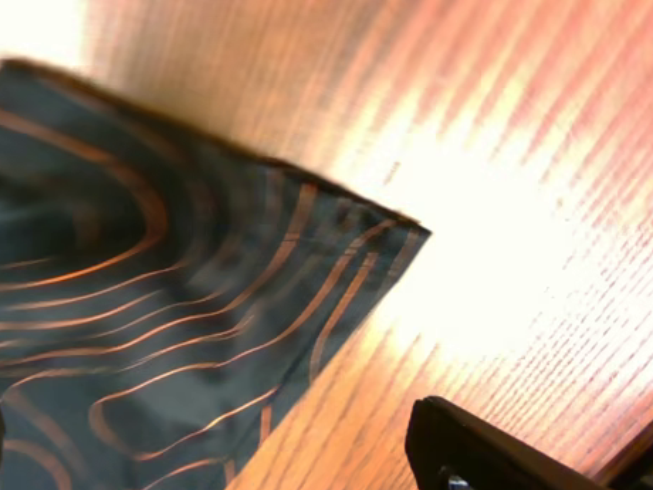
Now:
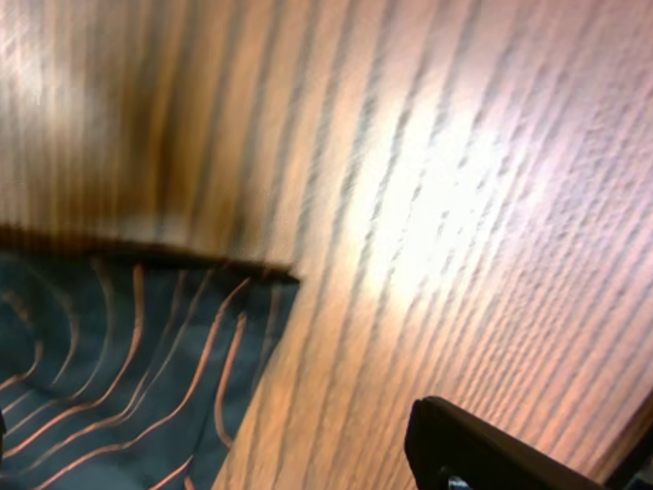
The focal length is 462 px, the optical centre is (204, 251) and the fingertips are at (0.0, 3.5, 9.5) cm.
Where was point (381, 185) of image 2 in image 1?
[519, 161]
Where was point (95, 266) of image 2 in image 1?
[269, 176]
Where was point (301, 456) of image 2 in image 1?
[366, 407]
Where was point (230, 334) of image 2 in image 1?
[355, 270]
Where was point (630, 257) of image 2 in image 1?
out of view
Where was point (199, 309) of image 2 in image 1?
[338, 239]
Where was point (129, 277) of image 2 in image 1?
[297, 193]
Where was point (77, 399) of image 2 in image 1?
[201, 305]
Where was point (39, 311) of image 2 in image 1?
[220, 205]
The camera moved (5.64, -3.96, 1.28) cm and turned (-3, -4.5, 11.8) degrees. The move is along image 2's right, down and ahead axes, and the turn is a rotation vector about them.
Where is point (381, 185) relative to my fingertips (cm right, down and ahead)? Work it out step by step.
Match in image 1: (519, 161)
Lens distortion: small
Corrected for the turn = (519, 161) rotated by (3, 4.5, -11.8) degrees = (550, 58)
Shift in x = 550 − 381 = 169 px
Pixels from centre = 550 − 204 = 346 px
Depth = (focal length × move right − pixels from centre × move ahead) ÷ shift = (462 × 5.64 − 346 × 1.28) ÷ 169 = (2605.68 − 442.88) ÷ 169 = 2162.8 ÷ 169 = 12.8 cm
Right of the camera = (x − centre x) × depth ÷ focal length = (381 − 204) × 12.8 ÷ 462 = 4.9 cm
Down from the camera = (y − centre y) × depth ÷ focal length = (185 − 251) × 12.8 ÷ 462 = -1.8 cm
Offset = (right, down, depth) − fingertips = (4.9, -1.8, 12.8) − (0.0, 3.5, 9.5) = (4.9, -5.3, 3.3) cm
Would the fingertips close on that exact spot? no
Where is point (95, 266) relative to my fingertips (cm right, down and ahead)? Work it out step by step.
Match in image 1: (269, 176)
Lens distortion: small
Corrected for the turn = (269, 176) rotated by (3, 4.5, -11.8) degrees = (287, 134)
Shift in x = 287 − 95 = 192 px
Pixels from centre = 287 − 204 = 83 px
Depth = (focal length × move right − pixels from centre × move ahead) ÷ shift = (462 × 5.64 − 83 × 1.28) ÷ 192 = (2605.68 − 106.24) ÷ 192 = 2499.44 ÷ 192 = 13.0 cm
Right of the camera = (x − centre x) × depth ÷ focal length = (95 − 204) × 13.0 ÷ 462 = -3.1 cm
Down from the camera = (y − centre y) × depth ÷ focal length = (266 − 251) × 13.0 ÷ 462 = 0.4 cm
Offset = (right, down, depth) − fingertips = (-3.1, 0.4, 13.0) − (0.0, 3.5, 9.5) = (-3.1, -3.1, 3.5) cm
Would the fingertips close on that exact spot? no
